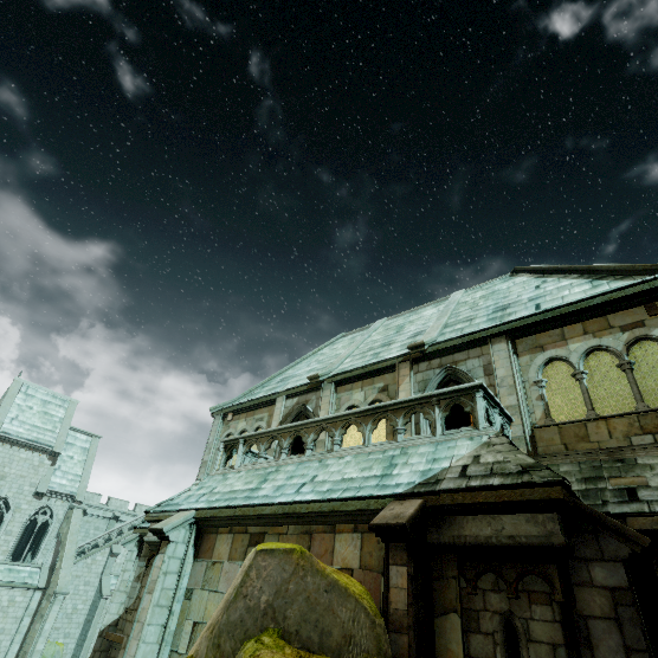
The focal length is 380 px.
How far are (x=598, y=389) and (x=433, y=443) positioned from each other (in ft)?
57.4

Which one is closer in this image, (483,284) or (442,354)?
(442,354)

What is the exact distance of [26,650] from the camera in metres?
25.3

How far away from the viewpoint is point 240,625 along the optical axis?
4.85 m

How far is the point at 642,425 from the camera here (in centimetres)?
802

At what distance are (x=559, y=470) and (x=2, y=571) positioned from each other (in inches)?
1528

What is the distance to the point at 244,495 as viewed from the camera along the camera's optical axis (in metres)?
9.79

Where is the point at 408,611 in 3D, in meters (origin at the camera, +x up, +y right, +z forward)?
(-4.21, 1.19, 5.41)

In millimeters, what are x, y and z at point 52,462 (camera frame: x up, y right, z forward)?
(-11940, -24481, 33552)

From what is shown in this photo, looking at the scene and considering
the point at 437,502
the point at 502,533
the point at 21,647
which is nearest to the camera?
the point at 502,533

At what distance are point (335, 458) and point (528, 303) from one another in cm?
813

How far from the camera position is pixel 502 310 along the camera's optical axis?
42.6 ft

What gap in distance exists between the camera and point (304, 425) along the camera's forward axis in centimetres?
1118

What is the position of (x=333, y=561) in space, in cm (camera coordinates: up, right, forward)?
(-465, 9, 732)

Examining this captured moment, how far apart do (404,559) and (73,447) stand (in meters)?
40.2

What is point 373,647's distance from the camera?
474cm

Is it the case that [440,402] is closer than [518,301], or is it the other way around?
[440,402]

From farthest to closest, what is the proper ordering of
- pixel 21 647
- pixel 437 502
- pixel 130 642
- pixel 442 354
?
1. pixel 21 647
2. pixel 442 354
3. pixel 130 642
4. pixel 437 502

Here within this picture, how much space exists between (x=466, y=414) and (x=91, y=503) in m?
39.9

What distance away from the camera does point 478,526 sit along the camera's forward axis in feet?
19.4

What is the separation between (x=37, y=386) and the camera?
35602 mm

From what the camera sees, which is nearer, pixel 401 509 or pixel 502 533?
pixel 502 533

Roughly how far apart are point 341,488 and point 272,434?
4.40 m
